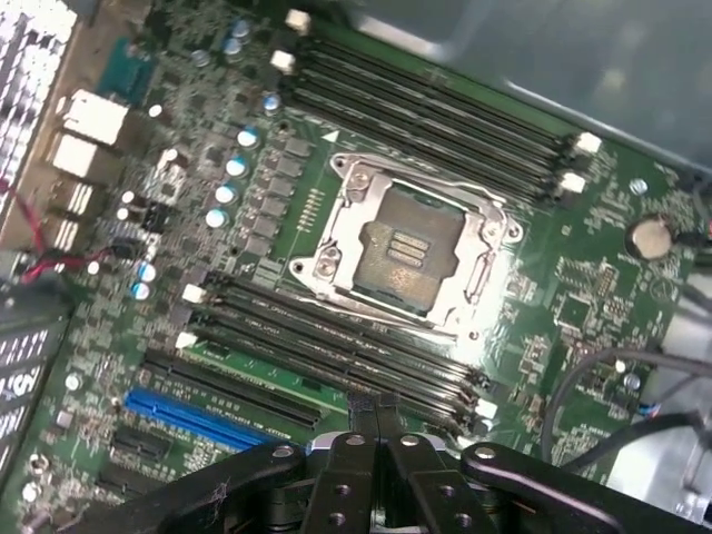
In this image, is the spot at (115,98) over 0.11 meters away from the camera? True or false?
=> true
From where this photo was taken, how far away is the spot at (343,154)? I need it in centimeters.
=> 21.6 centimeters
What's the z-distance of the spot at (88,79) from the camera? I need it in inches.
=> 7.5 inches
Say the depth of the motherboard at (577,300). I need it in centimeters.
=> 22.5 centimeters
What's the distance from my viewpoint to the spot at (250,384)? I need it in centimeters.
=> 21.8 centimeters
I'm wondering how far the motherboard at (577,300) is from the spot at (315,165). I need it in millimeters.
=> 151 millimeters
